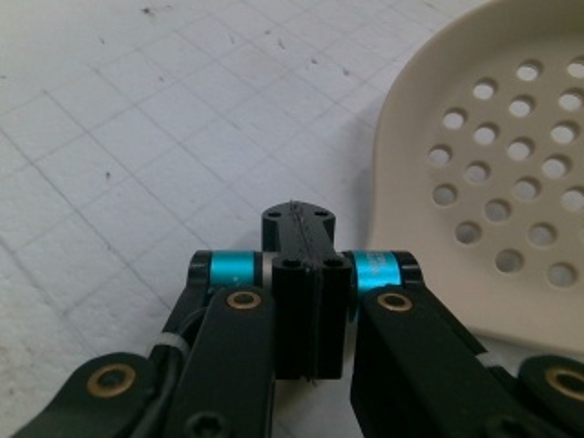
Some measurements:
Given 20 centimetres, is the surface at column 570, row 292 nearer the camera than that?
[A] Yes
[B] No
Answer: A
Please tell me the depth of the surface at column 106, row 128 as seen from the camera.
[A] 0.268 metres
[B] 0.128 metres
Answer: B
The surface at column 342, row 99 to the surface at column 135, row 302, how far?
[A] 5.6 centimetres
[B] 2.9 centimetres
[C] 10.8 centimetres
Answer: C
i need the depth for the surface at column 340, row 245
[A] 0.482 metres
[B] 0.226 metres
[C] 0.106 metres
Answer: C
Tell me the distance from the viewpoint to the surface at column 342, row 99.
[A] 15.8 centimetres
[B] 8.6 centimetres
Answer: A
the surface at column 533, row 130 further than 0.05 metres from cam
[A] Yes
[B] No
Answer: A
